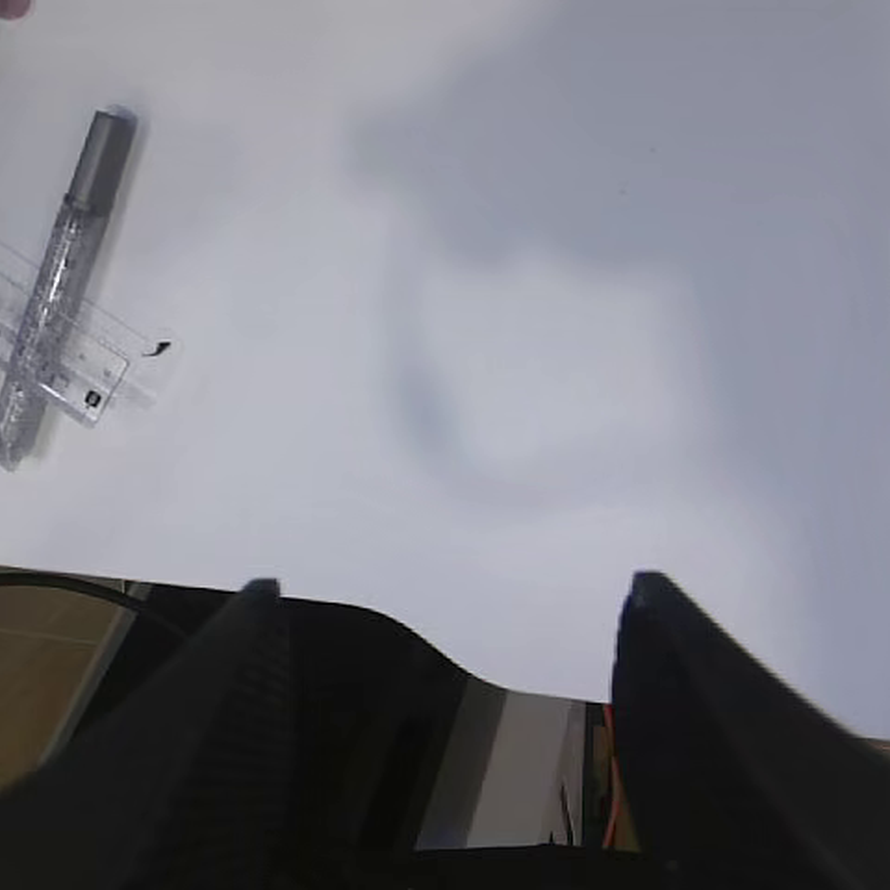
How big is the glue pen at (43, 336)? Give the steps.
Physical span: about 13.1 cm
Opposite edges: (1, 465), (118, 111)
Span in pixels = sqrt((118 - 1)^2 + (465 - 111)^2) = 373 px
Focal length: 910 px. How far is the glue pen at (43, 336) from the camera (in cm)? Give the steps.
Distance from the camera = focal length * physical span / span in pixels = 910 * 13.1 / 373 = 32.0 cm
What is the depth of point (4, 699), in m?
1.37
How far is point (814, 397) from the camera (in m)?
0.29
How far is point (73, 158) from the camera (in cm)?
31.4
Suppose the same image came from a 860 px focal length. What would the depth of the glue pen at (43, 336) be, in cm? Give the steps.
Distance from the camera = focal length * physical span / span in pixels = 860 * 13.1 / 373 = 30.2 cm
